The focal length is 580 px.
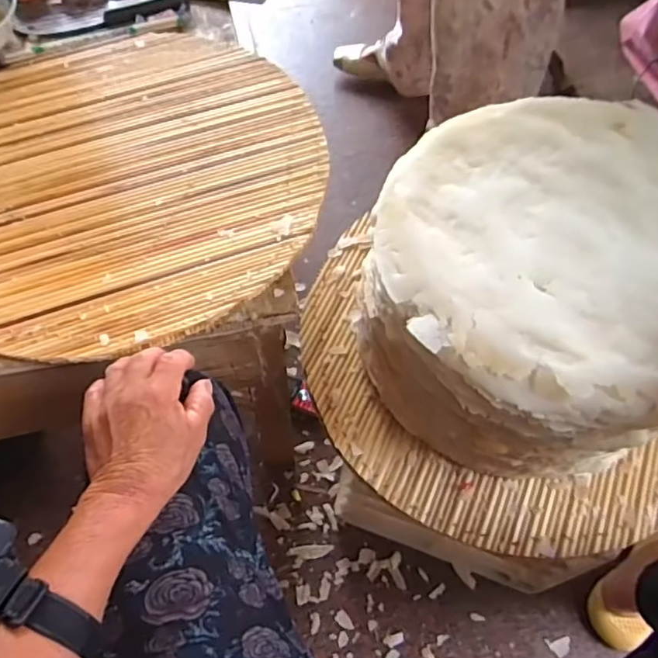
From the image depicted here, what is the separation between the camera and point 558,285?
1.743ft

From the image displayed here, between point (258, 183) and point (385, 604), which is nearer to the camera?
point (258, 183)

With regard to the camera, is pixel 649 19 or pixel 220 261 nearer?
pixel 220 261

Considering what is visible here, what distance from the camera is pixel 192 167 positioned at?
0.611 metres

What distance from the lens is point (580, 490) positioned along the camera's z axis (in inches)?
25.25

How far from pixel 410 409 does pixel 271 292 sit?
0.210 m

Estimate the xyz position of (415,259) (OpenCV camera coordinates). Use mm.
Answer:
(80, -64, 548)

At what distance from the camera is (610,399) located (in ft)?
1.581

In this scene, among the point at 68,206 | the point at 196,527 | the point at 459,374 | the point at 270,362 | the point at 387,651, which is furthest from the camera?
the point at 387,651

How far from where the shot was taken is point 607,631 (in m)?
0.824

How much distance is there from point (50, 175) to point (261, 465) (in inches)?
21.43

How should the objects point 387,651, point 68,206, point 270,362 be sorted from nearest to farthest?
1. point 68,206
2. point 270,362
3. point 387,651

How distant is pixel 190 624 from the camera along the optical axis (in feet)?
1.372

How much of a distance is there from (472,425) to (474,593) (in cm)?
40.9

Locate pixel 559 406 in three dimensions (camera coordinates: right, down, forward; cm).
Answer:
(18.9, 6.4, 48.7)

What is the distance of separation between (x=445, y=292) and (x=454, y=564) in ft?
1.725

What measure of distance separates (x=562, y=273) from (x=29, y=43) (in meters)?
0.717

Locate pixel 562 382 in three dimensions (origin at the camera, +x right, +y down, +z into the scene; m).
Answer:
(0.188, 0.043, 0.478)

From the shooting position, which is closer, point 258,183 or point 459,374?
point 459,374

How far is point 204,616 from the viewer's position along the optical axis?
1.399ft

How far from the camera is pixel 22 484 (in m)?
0.791

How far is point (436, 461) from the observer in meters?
0.657

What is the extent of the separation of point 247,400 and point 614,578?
1.879 ft
